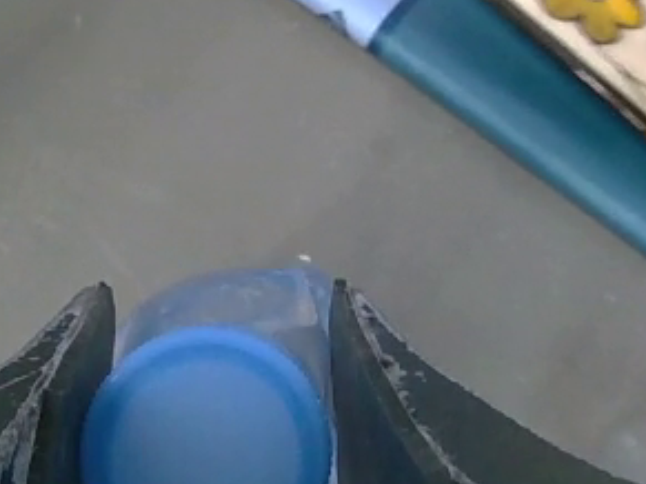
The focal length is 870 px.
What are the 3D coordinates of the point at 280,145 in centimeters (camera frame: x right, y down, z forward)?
(-1.8, -4.1, 36.6)

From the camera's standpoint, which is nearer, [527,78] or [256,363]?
[256,363]

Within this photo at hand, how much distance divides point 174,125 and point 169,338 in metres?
0.265

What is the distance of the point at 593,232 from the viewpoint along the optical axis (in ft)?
1.198

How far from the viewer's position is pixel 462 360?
14.04 inches

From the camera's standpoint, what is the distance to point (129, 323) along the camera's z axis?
35.3cm

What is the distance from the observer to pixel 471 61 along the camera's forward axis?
1.192ft

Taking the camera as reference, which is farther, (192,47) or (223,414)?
(192,47)

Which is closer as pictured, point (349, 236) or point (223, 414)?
point (223, 414)

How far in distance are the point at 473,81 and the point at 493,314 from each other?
95 millimetres

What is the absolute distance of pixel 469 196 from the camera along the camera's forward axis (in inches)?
14.39

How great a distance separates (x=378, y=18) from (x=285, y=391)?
27.1 cm

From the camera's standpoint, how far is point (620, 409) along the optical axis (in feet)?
1.167

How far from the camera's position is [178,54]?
0.370 meters

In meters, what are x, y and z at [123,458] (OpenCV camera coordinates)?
(-0.025, 0.027, 0.109)

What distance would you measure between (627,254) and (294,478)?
0.284 m

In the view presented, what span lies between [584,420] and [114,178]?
0.700ft

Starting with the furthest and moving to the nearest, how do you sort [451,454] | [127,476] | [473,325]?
[473,325] → [127,476] → [451,454]

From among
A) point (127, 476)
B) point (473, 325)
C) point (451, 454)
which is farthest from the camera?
point (473, 325)

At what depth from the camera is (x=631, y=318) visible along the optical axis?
36.1 cm

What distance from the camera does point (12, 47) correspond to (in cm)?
36.8

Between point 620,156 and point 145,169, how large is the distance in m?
0.195

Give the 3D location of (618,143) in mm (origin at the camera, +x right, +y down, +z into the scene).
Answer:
(119, -40, 361)
